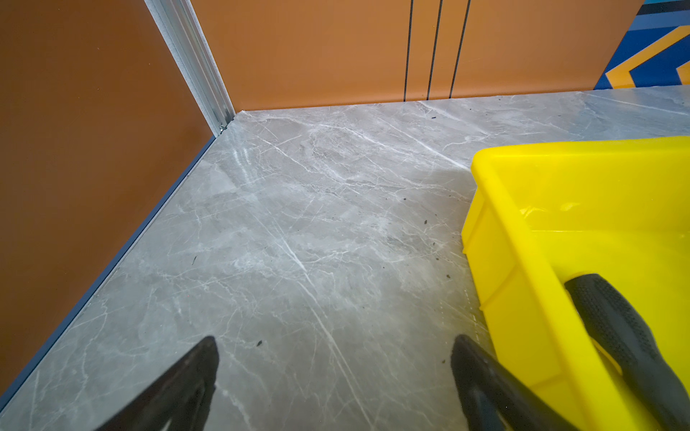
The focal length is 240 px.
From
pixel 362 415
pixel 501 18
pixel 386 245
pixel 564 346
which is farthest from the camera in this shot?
pixel 501 18

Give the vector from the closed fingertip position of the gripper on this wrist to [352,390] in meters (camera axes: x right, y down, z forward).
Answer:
(0.010, 0.051, 0.052)

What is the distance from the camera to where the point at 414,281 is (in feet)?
0.610

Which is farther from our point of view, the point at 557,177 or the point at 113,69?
the point at 113,69

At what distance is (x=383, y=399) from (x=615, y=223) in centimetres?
20.7

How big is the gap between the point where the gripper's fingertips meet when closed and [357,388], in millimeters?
74

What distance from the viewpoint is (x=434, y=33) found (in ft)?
1.134

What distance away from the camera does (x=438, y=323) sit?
16.4 cm

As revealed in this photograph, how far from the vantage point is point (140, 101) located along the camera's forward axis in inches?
12.97

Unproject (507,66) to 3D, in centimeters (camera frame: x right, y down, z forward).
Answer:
(25.6, -20.3, 36.2)

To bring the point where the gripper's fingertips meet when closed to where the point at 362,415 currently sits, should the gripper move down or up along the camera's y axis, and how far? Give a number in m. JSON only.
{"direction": "down", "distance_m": 0.059}

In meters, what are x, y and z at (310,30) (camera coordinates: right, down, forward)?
(-0.039, -0.255, 0.364)

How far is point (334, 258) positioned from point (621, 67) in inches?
19.18

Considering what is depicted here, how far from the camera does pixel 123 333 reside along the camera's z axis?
190 millimetres

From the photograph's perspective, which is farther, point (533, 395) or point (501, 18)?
point (501, 18)

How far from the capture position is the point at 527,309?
112 millimetres

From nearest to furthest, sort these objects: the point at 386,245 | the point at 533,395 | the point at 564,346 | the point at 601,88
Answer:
the point at 533,395, the point at 564,346, the point at 386,245, the point at 601,88

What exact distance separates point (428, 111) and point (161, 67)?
395 mm

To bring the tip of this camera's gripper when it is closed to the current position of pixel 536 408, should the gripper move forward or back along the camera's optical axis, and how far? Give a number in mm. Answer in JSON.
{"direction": "back", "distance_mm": 34}

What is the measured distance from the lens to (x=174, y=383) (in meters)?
0.069

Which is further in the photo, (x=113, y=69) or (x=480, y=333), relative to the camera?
(x=113, y=69)

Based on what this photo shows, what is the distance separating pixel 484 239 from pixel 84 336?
0.309m

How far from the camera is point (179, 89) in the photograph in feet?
1.279

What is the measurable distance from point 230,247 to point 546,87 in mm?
498

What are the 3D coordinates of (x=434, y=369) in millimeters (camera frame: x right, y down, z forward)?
(60, 91, 148)

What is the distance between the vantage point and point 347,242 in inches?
8.55

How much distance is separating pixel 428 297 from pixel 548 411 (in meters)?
0.118
